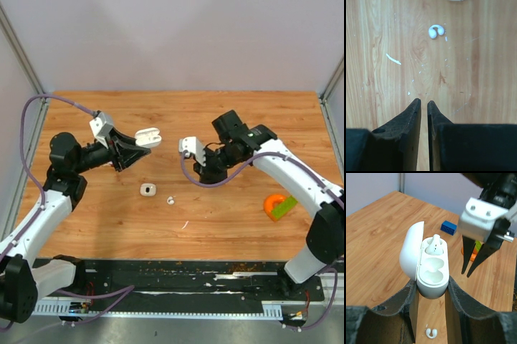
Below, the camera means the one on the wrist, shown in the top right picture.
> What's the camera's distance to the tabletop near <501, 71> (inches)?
The depth is 11.4 in.
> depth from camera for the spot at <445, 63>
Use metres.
The spot at <445, 63> sits about 0.291 m away.
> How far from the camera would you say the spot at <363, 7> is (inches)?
The spot at <363, 7> sits about 10.9 in away.
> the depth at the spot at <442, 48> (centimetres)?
I'd estimate 28.6 cm.
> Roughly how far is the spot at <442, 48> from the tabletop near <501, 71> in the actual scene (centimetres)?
About 12.0 cm.
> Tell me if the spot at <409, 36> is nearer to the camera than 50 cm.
yes
